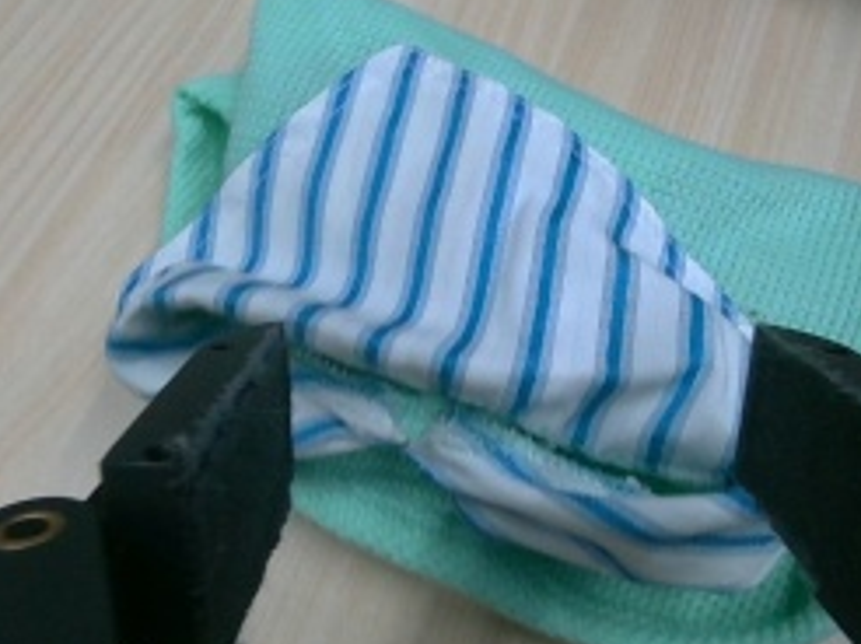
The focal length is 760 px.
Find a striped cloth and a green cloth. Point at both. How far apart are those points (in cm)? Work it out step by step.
Striped cloth: at (516, 334), depth ≈ 13.9 cm
Green cloth: at (792, 232), depth ≈ 18.2 cm
Gap across the image ≈ 7.4 cm
Depth gap = 18.2 - 13.9 = 4.3 cm
Total distance = √(gap across the image² + depth gap²) = √(7.4² + 4.3²) = 8.6 cm
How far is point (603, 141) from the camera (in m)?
0.189
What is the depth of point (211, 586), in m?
0.073
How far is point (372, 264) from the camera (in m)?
0.153
